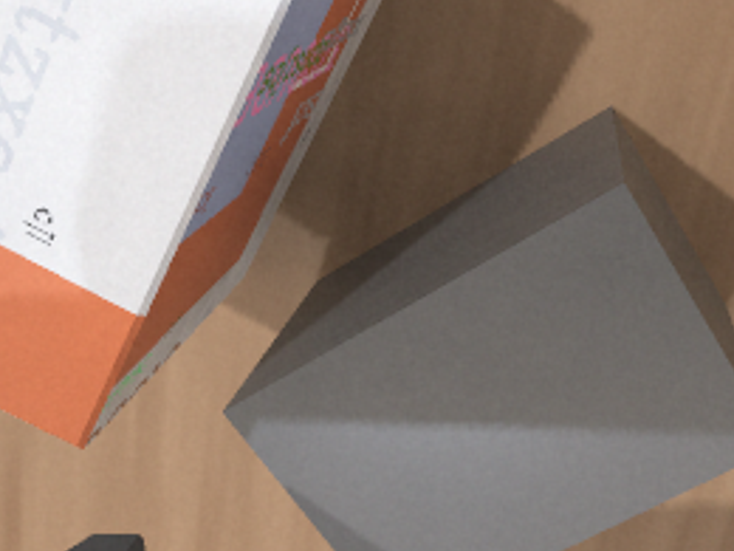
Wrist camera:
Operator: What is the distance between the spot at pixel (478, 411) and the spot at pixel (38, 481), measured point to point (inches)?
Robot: They're about 4.7 inches apart.
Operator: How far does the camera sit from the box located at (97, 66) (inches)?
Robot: The camera is 4.3 inches from the box located at (97, 66).
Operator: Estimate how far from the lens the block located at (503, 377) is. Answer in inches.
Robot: 4.9 inches, roughly.
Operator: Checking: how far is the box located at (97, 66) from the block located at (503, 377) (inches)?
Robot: My estimate is 2.4 inches.
